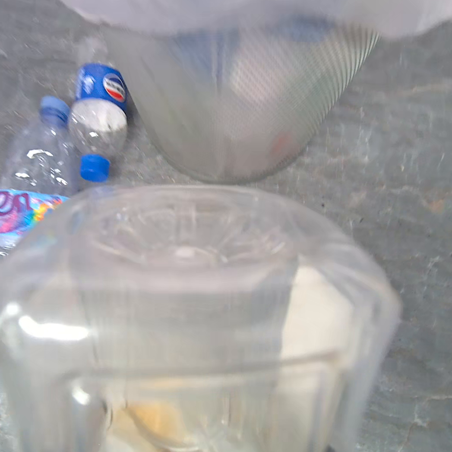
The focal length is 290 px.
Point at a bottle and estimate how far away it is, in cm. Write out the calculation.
Position in the image: (97, 114)
Endpoints: (72, 108), (125, 109)
Size in the image = sqrt((125 - 72)**2 + (109 - 108)**2) = 53 px
True size ~ 5.7 cm
Distance from the camera = focal length * true size / size in the image = 290 * 5.7 / 53 = 31.2 cm
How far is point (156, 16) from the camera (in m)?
0.116
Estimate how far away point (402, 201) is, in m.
0.310
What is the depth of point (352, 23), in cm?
11.2
